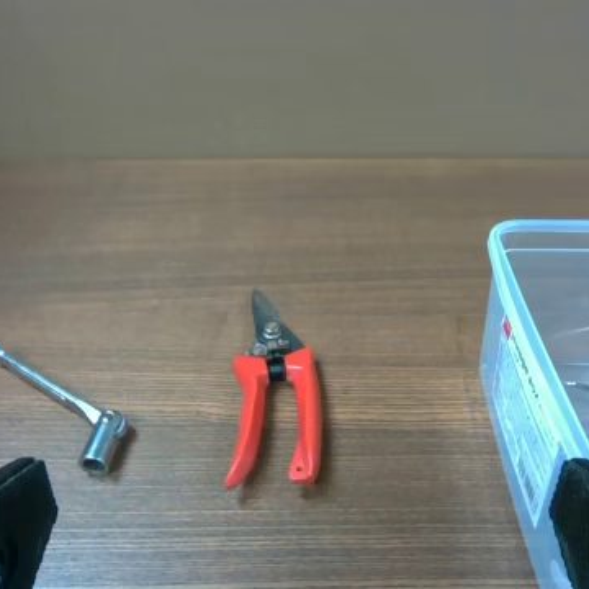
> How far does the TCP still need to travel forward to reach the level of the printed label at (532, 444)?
3.6 in
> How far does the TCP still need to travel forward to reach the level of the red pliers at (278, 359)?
8.5 in
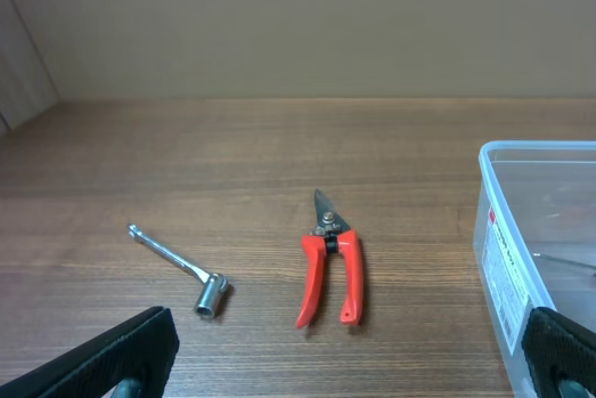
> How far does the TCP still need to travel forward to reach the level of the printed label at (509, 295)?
3.6 in
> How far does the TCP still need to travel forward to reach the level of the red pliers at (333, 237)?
8.5 in
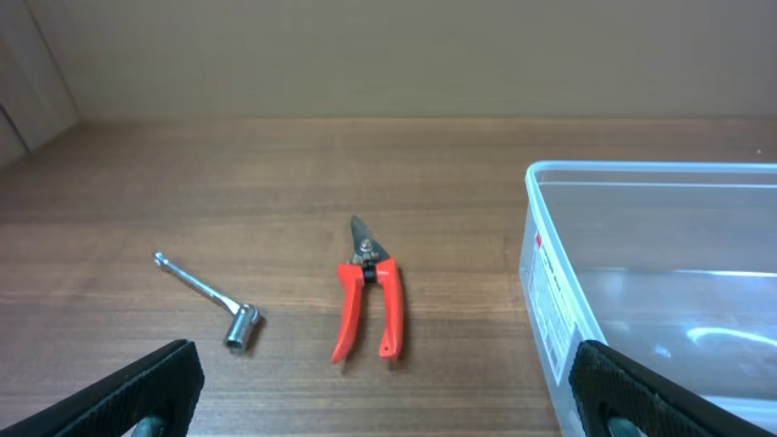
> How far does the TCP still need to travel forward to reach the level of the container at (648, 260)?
8.2 in
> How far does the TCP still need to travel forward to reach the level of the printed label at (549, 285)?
4.4 in
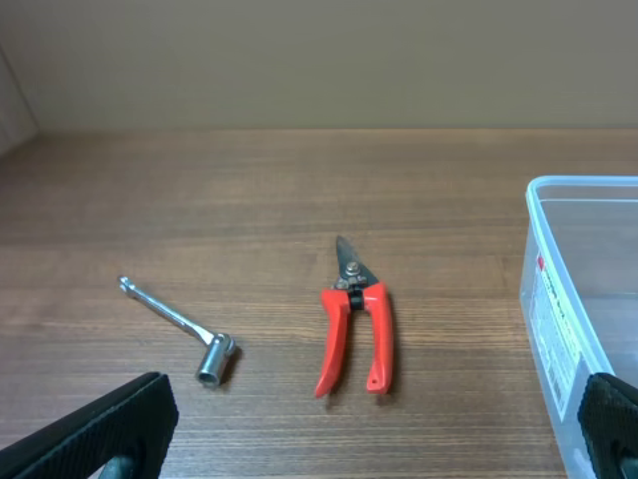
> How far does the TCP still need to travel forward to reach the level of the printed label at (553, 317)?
4.4 in
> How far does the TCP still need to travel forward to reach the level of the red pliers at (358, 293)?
8.5 in
